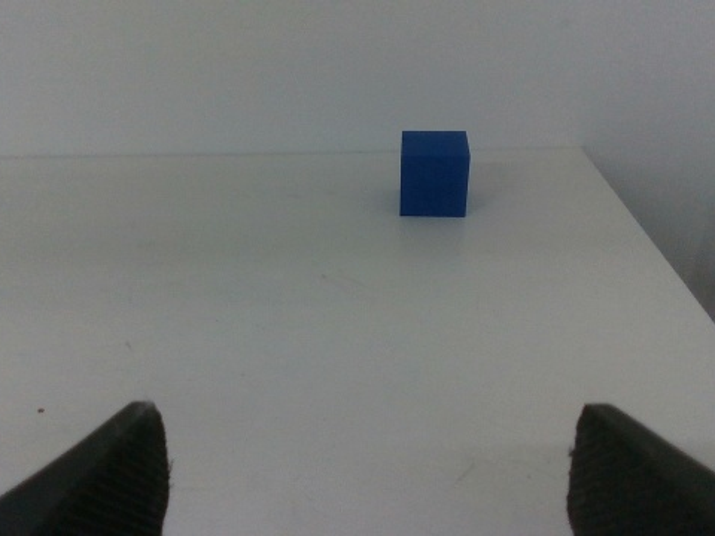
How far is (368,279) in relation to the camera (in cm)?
44.4

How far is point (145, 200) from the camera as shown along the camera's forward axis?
21.97 inches

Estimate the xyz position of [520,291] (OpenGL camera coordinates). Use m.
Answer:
(0.102, -0.015, -0.430)

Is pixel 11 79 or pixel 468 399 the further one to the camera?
pixel 11 79

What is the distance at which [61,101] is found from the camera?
0.62 metres

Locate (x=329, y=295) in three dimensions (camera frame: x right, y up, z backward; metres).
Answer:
(-0.018, -0.018, -0.428)

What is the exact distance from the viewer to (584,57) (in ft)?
1.99

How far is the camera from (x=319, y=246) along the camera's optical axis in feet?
1.59

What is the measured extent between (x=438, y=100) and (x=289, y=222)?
202mm

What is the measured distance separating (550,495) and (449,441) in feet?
0.16

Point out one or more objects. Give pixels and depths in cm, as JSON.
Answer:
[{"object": "blue cube", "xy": [435, 173], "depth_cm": 50.0}]

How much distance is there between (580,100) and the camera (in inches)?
24.55

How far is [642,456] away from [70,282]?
0.42 metres

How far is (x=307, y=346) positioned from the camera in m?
0.38

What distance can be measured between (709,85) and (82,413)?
0.58m

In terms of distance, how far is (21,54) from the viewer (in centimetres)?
59.7

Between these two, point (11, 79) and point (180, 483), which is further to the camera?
point (11, 79)
